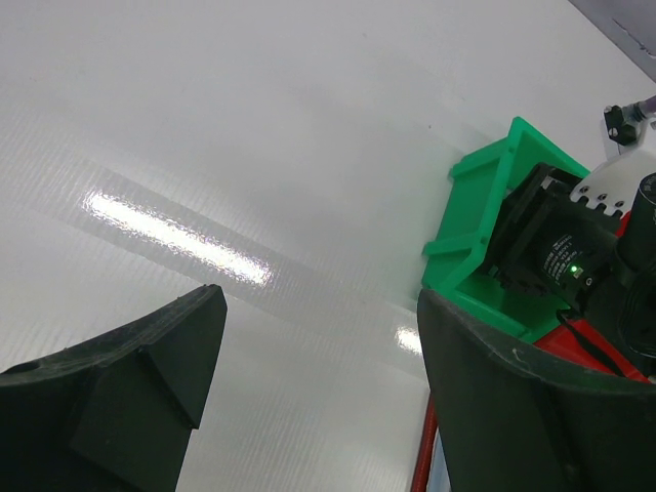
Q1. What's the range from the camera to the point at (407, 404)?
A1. Approx. 36.8 centimetres.

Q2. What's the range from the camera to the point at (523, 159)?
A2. Approx. 36.1 centimetres.

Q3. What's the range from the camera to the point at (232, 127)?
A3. Approx. 33.2 centimetres.

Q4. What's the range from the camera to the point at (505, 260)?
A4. Approx. 31.8 centimetres.

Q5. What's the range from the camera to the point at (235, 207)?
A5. Approx. 32.7 centimetres.

